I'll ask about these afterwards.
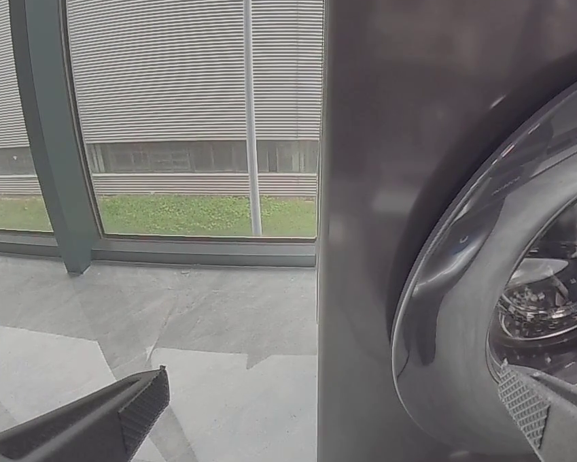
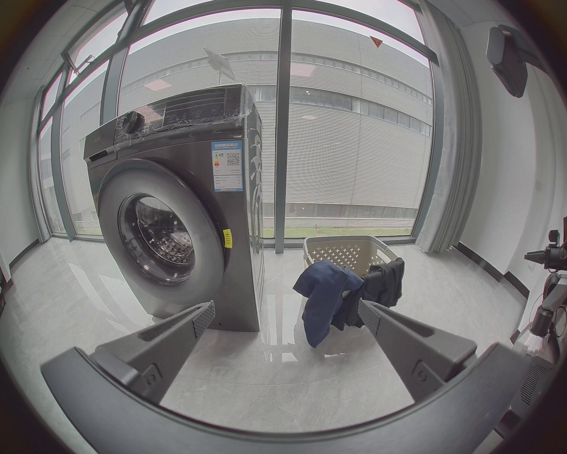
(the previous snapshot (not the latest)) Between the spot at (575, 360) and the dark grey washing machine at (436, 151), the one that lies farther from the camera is the spot at (575, 360).
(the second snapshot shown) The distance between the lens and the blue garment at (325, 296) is 17.1 in.
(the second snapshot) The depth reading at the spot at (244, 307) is 19.5 in.
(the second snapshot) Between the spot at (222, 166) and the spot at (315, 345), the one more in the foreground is the spot at (222, 166).
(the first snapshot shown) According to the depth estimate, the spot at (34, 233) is 47.8 in from the camera.
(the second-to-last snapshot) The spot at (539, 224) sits 8.4 in from the camera.
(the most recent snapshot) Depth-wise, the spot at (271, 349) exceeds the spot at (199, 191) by 7.7 in.
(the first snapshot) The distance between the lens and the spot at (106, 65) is 36.1 in.
